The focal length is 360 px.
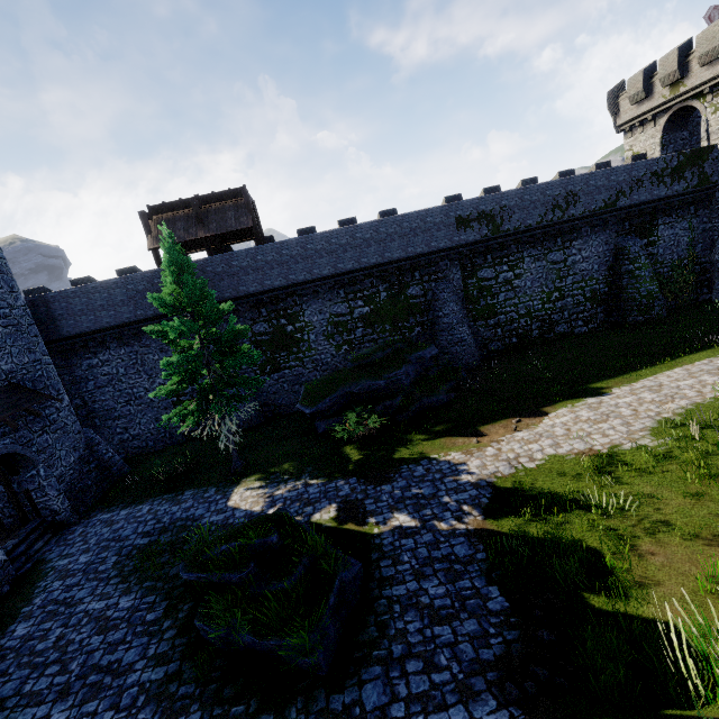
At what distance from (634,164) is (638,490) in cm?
2329

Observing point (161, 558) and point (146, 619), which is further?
point (161, 558)

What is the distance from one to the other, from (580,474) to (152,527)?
15.2 metres

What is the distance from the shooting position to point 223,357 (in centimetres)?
1511

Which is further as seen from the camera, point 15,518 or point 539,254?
point 539,254

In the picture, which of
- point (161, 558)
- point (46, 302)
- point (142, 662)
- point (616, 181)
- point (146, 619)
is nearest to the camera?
point (142, 662)

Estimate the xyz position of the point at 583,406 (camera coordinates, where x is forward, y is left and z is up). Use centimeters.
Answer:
(1495, -932, -194)

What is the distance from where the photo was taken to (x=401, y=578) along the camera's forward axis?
28.3 feet

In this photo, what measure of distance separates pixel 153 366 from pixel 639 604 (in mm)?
24039

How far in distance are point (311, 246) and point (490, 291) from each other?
12122 millimetres

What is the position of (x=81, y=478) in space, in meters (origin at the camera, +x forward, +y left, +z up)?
(17.14, 13.26, -5.65)

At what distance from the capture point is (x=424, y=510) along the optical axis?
10984 mm

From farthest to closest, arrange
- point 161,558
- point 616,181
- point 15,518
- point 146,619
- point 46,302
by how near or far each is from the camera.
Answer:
point 616,181
point 46,302
point 15,518
point 161,558
point 146,619

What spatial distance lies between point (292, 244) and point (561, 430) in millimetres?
16879

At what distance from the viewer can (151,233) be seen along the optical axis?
68.7 feet

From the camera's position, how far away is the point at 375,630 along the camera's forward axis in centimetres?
730

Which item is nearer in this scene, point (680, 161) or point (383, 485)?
point (383, 485)

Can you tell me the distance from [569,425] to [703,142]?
82.5ft

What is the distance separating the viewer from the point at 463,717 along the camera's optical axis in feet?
18.1

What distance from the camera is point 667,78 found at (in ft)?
81.2

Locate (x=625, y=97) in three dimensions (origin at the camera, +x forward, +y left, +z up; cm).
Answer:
(2833, -2094, 2067)

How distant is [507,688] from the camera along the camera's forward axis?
5.64 metres

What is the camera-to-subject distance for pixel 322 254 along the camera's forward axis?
21.7 metres
